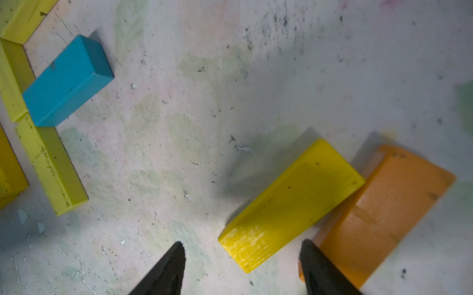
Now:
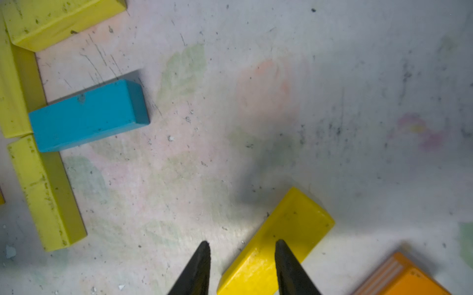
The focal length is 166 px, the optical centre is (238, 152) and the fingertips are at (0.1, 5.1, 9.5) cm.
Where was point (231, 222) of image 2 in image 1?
[200, 156]
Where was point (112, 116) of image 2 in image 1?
[77, 73]
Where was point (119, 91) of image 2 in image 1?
[78, 48]
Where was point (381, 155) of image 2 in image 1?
[339, 32]
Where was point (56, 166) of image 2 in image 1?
[53, 139]
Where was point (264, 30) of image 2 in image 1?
out of view
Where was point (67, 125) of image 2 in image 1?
[48, 94]
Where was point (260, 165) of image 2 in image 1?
[214, 87]
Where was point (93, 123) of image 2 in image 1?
[65, 85]
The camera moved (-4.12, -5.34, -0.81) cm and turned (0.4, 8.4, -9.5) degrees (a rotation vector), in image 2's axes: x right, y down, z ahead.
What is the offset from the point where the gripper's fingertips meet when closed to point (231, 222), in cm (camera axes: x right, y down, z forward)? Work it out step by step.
Same point in image 1: (200, 156)
Lens distortion: small
Corrected for the turn = (200, 156) rotated by (-0.4, -8.4, 9.5) degrees = (173, 149)
Parallax in y = 149 - 222 = -73 px
Pixels from centre = 149 - 152 = -3 px
Depth = (focal length * move down - pixels from centre * move ahead) / parallax = (166 * (-5.34) - (-3) * (-0.81)) / (-73) = (-886.44 - 2.43) / (-73) = -888.87 / (-73) = 12.2 cm
Right of the camera: about -0.5 cm
Down from the camera: about 4.8 cm
From the fingertips = (right, down, depth) - fingertips = (-0.5, 4.8, 12.2) - (0.1, 5.1, 9.5) = (-0.6, -0.3, 2.7) cm
If I closed now, would that point be between the fingertips? no
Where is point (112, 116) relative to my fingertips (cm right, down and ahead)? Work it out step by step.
Same point in image 1: (77, 73)
Lens distortion: small
Corrected for the turn = (77, 73) rotated by (-0.4, -8.4, 9.5) degrees = (42, 29)
Parallax in y = 29 - 116 = -87 px
Pixels from centre = 29 - 152 = -123 px
Depth = (focal length * move down - pixels from centre * move ahead) / parallax = (166 * (-5.34) - (-123) * (-0.81)) / (-87) = (-886.44 - 99.63) / (-87) = -986.07 / (-87) = 11.3 cm
Right of the camera: about -8.6 cm
Down from the camera: about -2.3 cm
From the fingertips = (right, down, depth) - fingertips = (-8.6, -2.3, 11.3) - (0.1, 5.1, 9.5) = (-8.7, -7.4, 1.8) cm
If I closed now, would that point be between the fingertips? no
